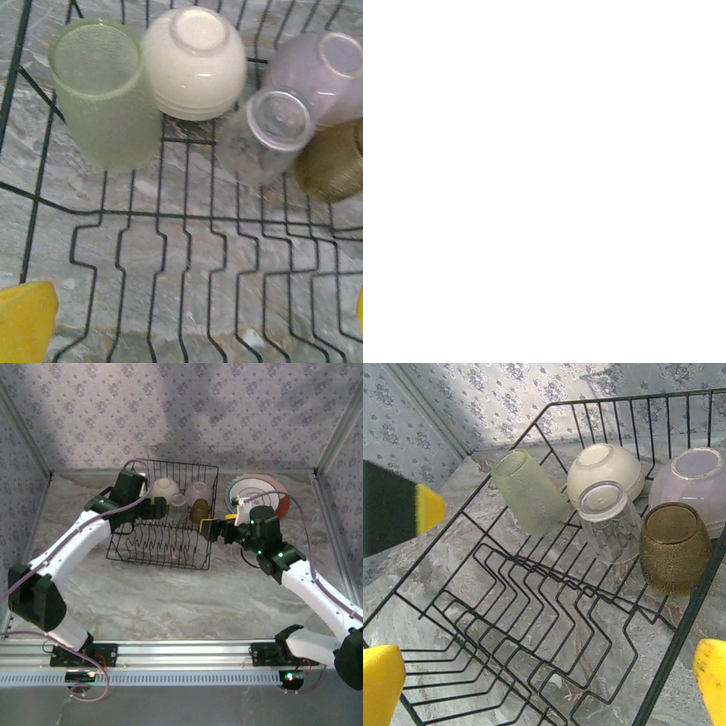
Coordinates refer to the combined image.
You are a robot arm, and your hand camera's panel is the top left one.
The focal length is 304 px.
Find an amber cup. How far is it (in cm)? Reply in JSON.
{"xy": [350, 158], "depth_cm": 24.9}
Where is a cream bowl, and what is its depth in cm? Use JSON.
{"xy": [195, 62], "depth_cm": 26.1}
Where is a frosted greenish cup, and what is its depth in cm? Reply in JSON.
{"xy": [103, 92], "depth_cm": 18.2}
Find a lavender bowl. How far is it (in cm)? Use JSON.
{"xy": [318, 77], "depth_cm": 28.1}
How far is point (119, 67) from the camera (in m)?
0.185
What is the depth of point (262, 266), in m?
0.310
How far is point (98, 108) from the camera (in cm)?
18.9
